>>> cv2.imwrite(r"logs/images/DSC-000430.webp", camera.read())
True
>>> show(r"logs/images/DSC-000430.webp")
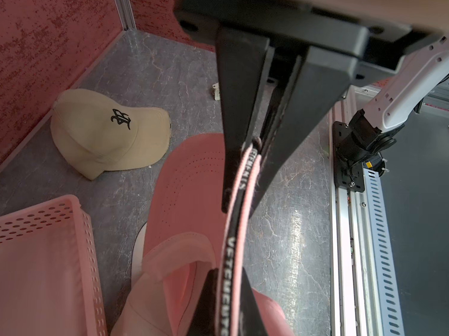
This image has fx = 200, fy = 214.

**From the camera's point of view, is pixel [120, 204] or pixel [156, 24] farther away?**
Pixel [156, 24] is farther.

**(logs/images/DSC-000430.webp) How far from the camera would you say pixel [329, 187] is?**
49.2 cm or so.

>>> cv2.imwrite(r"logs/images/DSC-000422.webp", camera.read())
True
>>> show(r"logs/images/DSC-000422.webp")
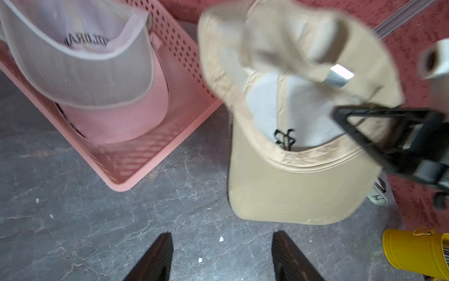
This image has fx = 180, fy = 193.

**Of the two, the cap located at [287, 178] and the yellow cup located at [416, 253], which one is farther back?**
I'd go with the yellow cup.

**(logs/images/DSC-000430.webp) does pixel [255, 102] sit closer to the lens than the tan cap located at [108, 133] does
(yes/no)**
yes

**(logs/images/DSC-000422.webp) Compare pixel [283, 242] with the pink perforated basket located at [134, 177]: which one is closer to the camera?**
Pixel [283, 242], by the look of it.

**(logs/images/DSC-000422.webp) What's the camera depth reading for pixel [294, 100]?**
It's about 24.5 cm away.

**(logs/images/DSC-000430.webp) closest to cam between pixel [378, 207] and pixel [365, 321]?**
The nearer one is pixel [365, 321].

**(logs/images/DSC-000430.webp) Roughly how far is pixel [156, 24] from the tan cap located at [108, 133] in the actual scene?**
Estimated: 50.4 cm.

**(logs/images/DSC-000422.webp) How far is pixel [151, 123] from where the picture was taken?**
32.8 cm from the camera.

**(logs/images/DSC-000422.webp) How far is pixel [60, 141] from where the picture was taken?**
The camera is 28.3 cm from pixel [60, 141].

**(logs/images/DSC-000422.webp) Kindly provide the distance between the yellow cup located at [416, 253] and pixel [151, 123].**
About 66.5 cm apart.

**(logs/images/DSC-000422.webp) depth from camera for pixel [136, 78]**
I'd say 31.6 cm.

